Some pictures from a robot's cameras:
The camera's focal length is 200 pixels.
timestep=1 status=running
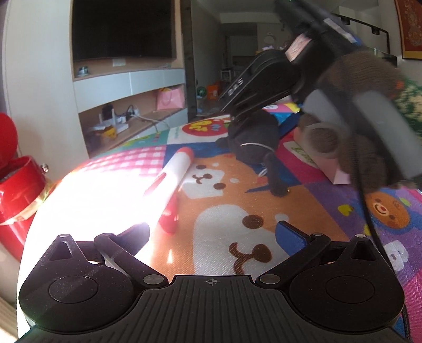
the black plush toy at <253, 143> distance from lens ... 241 millimetres.
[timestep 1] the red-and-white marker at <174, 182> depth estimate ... 241 millimetres.
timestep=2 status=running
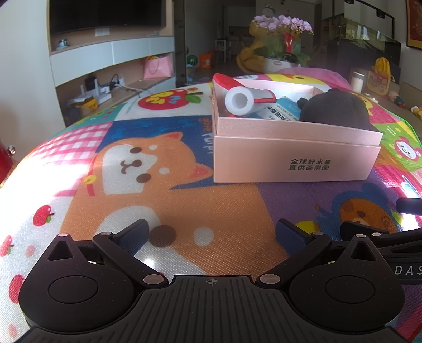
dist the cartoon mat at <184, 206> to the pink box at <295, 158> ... 112 millimetres.
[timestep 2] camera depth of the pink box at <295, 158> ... 175 millimetres.
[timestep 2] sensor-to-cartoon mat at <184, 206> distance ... 173 millimetres.
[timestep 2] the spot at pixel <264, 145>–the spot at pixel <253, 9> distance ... 6224 millimetres.
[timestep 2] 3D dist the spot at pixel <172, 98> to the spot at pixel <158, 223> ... 315 millimetres.
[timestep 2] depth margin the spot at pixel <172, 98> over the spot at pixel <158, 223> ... 237 millimetres.
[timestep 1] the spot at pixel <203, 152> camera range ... 365 millimetres.
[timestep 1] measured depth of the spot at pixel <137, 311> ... 43 millimetres.
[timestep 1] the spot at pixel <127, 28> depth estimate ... 1226 millimetres.
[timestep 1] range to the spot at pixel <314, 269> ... 61 millimetres.
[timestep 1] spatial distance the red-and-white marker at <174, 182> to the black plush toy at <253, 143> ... 110 millimetres.
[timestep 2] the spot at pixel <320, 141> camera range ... 162 millimetres.
